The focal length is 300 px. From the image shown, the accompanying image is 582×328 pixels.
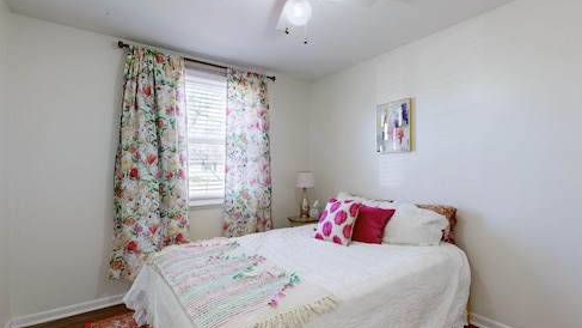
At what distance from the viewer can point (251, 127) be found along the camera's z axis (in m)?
3.63

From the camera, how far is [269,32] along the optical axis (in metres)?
2.71

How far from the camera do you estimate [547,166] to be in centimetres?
185

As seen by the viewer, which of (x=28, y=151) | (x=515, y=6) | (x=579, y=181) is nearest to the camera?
(x=579, y=181)

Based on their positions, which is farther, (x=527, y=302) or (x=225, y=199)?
(x=225, y=199)

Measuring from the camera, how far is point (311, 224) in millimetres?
3337

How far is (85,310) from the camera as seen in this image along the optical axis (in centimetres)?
285

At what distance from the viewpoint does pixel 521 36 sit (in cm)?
199

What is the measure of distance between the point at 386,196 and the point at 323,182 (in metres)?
1.08

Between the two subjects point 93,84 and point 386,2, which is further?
point 93,84

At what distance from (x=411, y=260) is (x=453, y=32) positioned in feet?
6.36

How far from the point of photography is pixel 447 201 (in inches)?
96.7

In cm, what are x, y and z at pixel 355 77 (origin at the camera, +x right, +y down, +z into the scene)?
(78, -103, 344)

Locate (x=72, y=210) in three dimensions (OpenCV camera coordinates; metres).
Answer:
(-1.89, 0.41, 2.84)

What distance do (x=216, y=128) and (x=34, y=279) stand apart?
2041 millimetres

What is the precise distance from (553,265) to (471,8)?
1.95 metres

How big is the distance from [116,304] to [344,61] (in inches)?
132

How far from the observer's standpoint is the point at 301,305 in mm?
1432

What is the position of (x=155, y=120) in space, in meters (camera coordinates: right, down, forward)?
(-1.28, -0.42, 3.03)

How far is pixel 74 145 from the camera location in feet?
9.37

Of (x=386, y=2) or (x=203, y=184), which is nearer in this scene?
(x=386, y=2)

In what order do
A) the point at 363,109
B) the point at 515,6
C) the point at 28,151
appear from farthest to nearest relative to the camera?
1. the point at 363,109
2. the point at 28,151
3. the point at 515,6

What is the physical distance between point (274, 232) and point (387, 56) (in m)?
2.14
